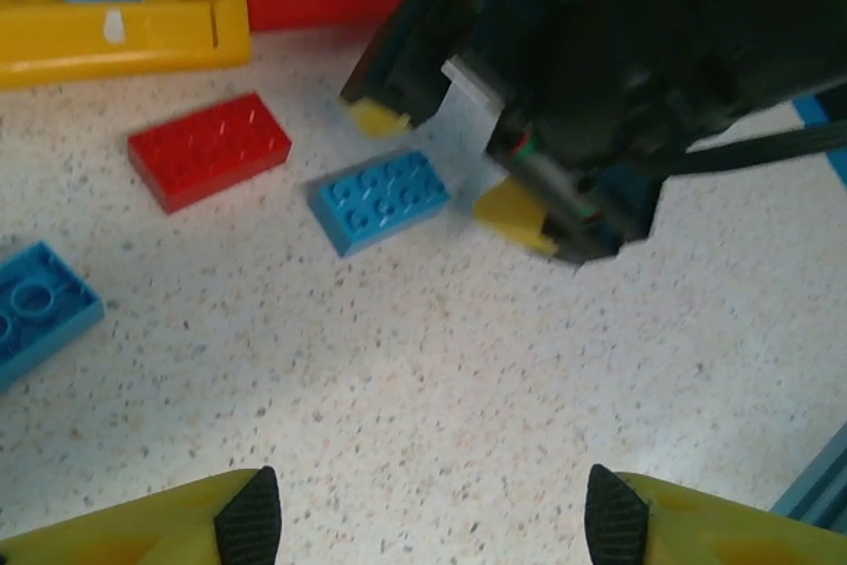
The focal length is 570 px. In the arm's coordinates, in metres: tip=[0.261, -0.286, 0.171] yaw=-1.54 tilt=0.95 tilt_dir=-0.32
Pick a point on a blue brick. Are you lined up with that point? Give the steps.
Blue brick: at (22, 311)
Spot straight below the gripper: (263, 517)
Error right in the image ≈ -0.095 m
Error up in the image ≈ 0.065 m
Image right, in the arm's axes = (cos(yaw), sin(yaw)) = (cos(-1.54), sin(-1.54)) = (0.031, -1.000)
Image up, in the arm's axes = (-sin(yaw), cos(yaw)) = (1.000, 0.031)
Move = error right × image right + error up × image up = -0.095 × (0.031, -1.000) + 0.065 × (1.000, 0.031) = (0.062, 0.097) m
Goal = tip + move = (0.261, -0.286) + (0.062, 0.097) = (0.323, -0.189) m
Distance to move = √(0.062² + 0.097²) = 0.115 m
Lined up (within 0.02 m)? 0.115 ≥ 0.02, so no
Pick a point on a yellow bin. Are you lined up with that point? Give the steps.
Yellow bin: at (35, 38)
Spot straight below the gripper: (263, 517)
Error right in the image ≈ -0.113 m
Error up in the image ≈ 0.167 m
Image right, in the arm's axes = (cos(yaw), sin(yaw)) = (cos(-1.54), sin(-1.54)) = (0.031, -1.000)
Image up, in the arm's axes = (-sin(yaw), cos(yaw)) = (1.000, 0.031)
Move = error right × image right + error up × image up = -0.113 × (0.031, -1.000) + 0.167 × (1.000, 0.031) = (0.163, 0.118) m
Goal = tip + move = (0.261, -0.286) + (0.163, 0.118) = (0.424, -0.168) m
Distance to move = √(0.163² + 0.118²) = 0.201 m
Lined up (within 0.02 m)? 0.201 ≥ 0.02, so no
